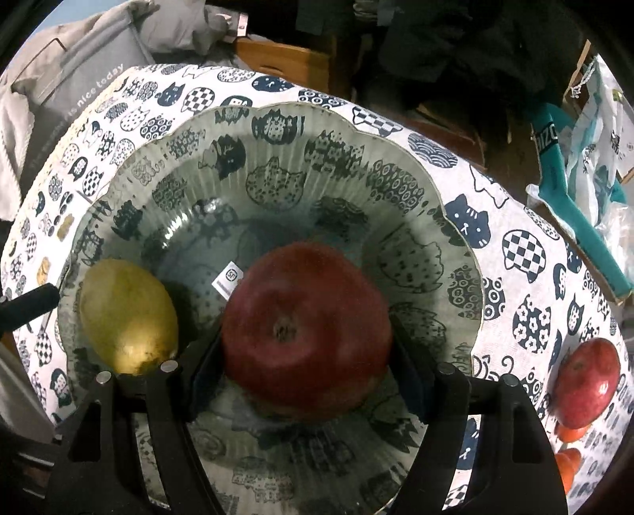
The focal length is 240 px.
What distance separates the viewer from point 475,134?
0.434 m

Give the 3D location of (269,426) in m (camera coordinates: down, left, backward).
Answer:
(0.103, 0.022, -0.121)

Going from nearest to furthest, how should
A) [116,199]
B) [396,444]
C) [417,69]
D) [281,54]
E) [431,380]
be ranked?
[431,380] < [396,444] < [116,199] < [417,69] < [281,54]

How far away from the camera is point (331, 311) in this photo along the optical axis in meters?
0.074

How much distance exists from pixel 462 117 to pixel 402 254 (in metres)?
0.576

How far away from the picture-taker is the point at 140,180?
153 mm

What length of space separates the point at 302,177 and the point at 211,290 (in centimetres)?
9.6

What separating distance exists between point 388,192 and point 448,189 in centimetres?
4.7

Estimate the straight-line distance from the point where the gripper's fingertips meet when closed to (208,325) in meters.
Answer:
0.065

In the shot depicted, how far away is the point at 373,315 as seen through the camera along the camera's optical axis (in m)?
0.079

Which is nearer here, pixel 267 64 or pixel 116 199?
pixel 116 199

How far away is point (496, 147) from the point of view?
37.5 cm

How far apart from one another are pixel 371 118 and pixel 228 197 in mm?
122

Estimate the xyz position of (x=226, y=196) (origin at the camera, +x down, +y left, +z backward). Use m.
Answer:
(-0.043, 0.057, -0.167)

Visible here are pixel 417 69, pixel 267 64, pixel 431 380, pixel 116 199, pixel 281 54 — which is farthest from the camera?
pixel 267 64

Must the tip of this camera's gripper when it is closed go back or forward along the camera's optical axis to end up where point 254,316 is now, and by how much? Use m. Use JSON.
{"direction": "back", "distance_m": 0.050}

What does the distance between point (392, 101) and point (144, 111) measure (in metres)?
0.541

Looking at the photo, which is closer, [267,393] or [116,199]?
[267,393]

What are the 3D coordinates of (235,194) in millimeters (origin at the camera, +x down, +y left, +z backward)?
(-44, 51, -166)

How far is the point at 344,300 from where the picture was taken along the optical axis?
77mm

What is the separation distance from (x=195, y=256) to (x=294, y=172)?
90 millimetres

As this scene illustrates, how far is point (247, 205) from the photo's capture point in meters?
0.164

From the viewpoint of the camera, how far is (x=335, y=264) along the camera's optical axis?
0.087m

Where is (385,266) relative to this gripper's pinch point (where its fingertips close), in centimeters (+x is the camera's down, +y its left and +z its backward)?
(-3.0, -4.6, -1.0)

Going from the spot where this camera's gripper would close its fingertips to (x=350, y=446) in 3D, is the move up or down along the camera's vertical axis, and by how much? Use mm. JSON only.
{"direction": "down", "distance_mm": 73}

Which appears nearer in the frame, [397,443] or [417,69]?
[397,443]

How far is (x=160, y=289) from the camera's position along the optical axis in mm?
122
